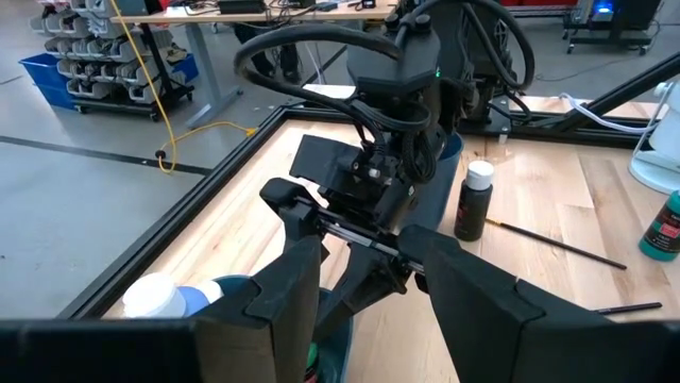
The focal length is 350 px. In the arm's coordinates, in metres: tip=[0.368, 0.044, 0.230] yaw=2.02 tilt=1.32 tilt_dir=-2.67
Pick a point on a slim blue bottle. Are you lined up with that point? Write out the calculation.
Slim blue bottle: at (660, 243)
Where the gripper would land, going straight down: below the picture
Gap right in the picture ≈ 0.317 m
Gap up in the picture ≈ 0.194 m
Picture right, in the arm's axes = (cos(yaw), sin(yaw)) = (cos(2.02), sin(2.02)) = (-0.434, 0.901)
Picture up, in the arm's axes = (-sin(yaw), cos(yaw)) = (-0.901, -0.434)
Move = gap right · picture right + gap up · picture up = 0.317 · (-0.434, 0.901) + 0.194 · (-0.901, -0.434) = (-0.312, 0.201) m
Goal = tip + move = (0.368, 0.044) + (-0.312, 0.201) = (0.056, 0.245) m
Length of the move = √((-0.312)² + 0.201²) = 0.371 m
Lined up (within 0.02 m)? 0.371 ≥ 0.02, so no
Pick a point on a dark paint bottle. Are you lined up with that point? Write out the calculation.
Dark paint bottle: at (475, 187)
Where the gripper would land, going straight down: below the picture
Gap right in the picture ≈ 0.123 m
Gap up in the picture ≈ 0.232 m
Picture right, in the arm's axes = (cos(yaw), sin(yaw)) = (cos(2.02), sin(2.02)) = (-0.434, 0.901)
Picture up, in the arm's axes = (-sin(yaw), cos(yaw)) = (-0.901, -0.434)
Move = gap right · picture right + gap up · picture up = 0.123 · (-0.434, 0.901) + 0.232 · (-0.901, -0.434) = (-0.262, 0.010) m
Goal = tip + move = (0.368, 0.044) + (-0.262, 0.010) = (0.106, 0.054) m
Length of the move = √((-0.262)² + 0.010²) = 0.262 m
Lined up (within 0.02 m)? 0.262 ≥ 0.02, so no
